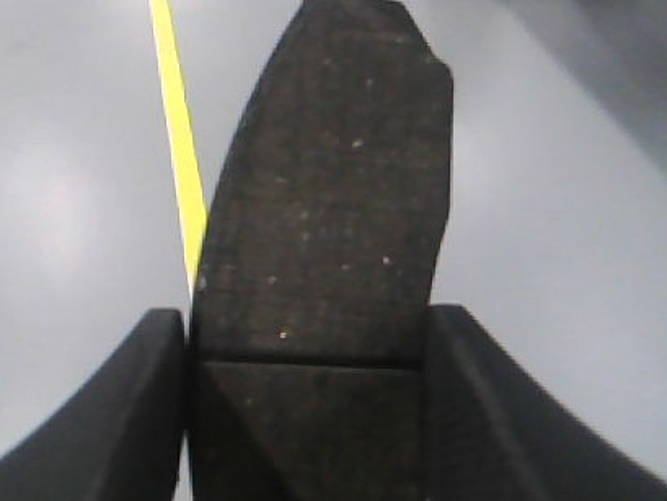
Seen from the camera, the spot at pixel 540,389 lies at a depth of 10.3 centimeters.
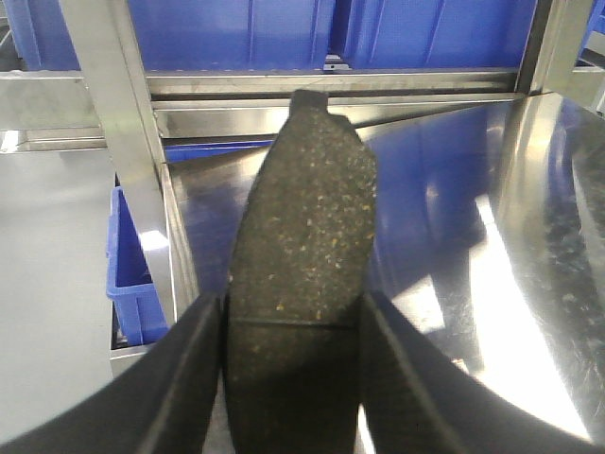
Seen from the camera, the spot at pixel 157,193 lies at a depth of 63.6 centimeters.
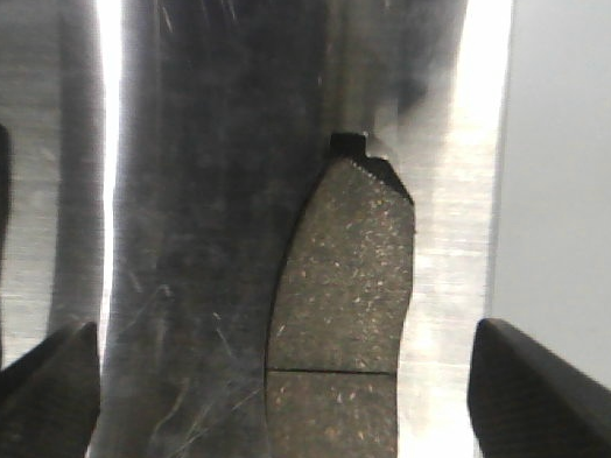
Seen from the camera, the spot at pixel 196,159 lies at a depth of 15.5 centimeters.
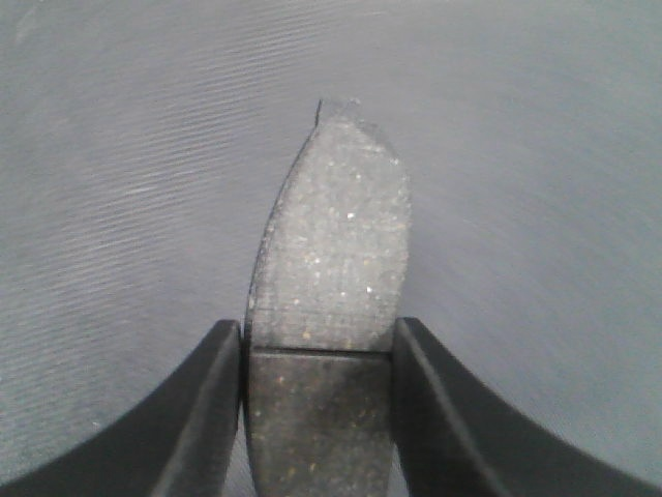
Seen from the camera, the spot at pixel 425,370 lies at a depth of 9.4 centimeters.
